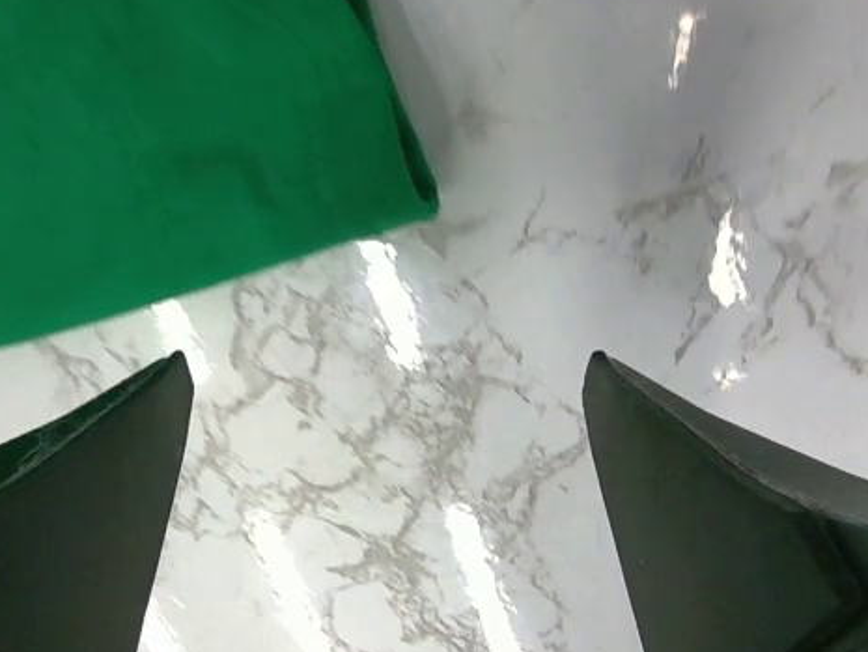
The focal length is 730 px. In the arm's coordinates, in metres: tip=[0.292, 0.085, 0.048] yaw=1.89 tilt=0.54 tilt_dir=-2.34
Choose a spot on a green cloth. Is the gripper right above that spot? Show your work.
Green cloth: pixel (96, 90)
Going straight down, the gripper lands at: (428, 298)
Gap right in the picture ≈ -0.085 m
Gap up in the picture ≈ 0.050 m
Picture right, in the arm's axes = (cos(yaw), sin(yaw)) = (cos(1.89), sin(1.89)) = (-0.314, 0.949)
Picture up, in the arm's axes = (-sin(yaw), cos(yaw)) = (-0.949, -0.314)
Move = gap right · picture right + gap up · picture up = -0.085 · (-0.314, 0.949) + 0.050 · (-0.949, -0.314) = (-0.021, -0.096) m
Goal = tip + move = (0.292, 0.085) + (-0.021, -0.096) = (0.271, -0.011) m
Distance to move = √((-0.021)² + (-0.096)²) = 0.098 m
Lined up (within 0.02 m)? 0.098 ≥ 0.02, so no
